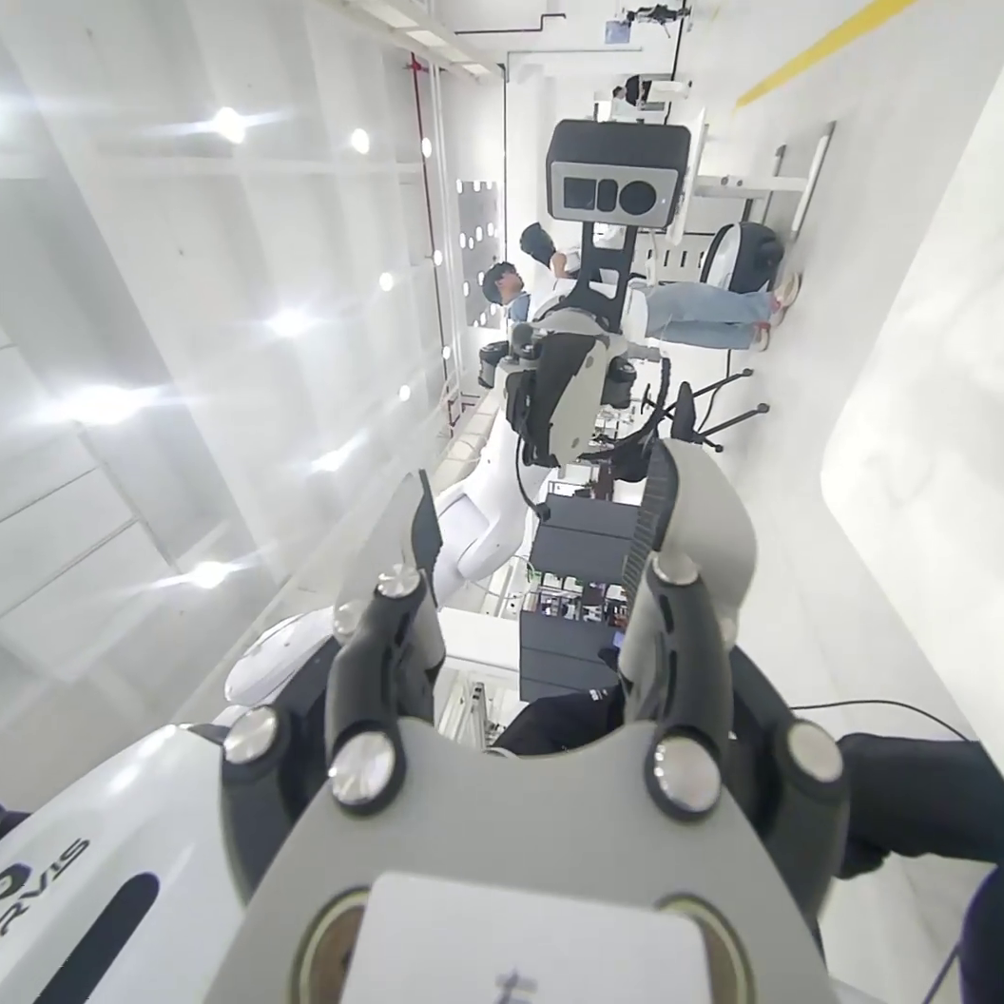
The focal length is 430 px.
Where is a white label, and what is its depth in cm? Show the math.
Position in the image: (435, 939)
Endpoints: (358, 938), (701, 938)
Size in the image = 701 - 358 = 343 px
True size ≈ 3.5 cm
Depth = focal length * true size / size in the image = 430 * 3.5 / 343 = 4.4 cm
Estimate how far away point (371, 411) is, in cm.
547.9
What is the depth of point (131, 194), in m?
3.069
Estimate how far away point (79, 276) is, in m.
2.825
